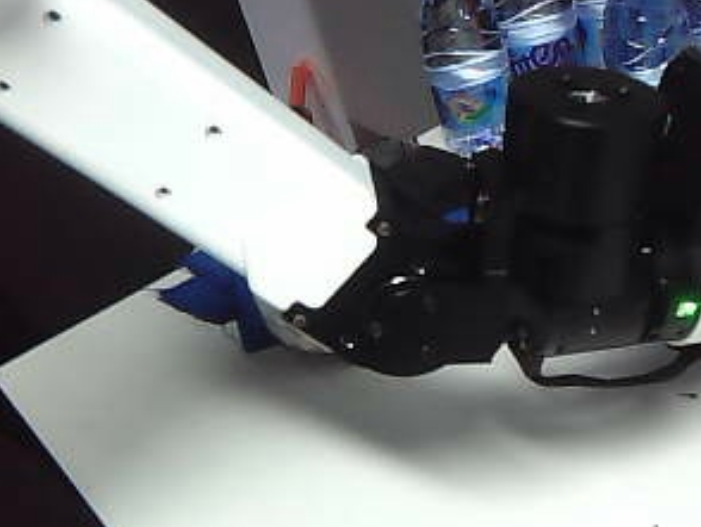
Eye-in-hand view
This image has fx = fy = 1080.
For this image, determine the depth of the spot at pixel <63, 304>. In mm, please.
2380 millimeters.

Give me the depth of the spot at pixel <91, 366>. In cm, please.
77.4 centimeters.

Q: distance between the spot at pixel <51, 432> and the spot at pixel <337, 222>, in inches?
14.5 inches.

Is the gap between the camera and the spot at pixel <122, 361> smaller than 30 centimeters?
No.

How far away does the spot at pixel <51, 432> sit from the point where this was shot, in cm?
72.7 centimeters.

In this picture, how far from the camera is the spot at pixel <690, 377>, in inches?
23.1 inches.

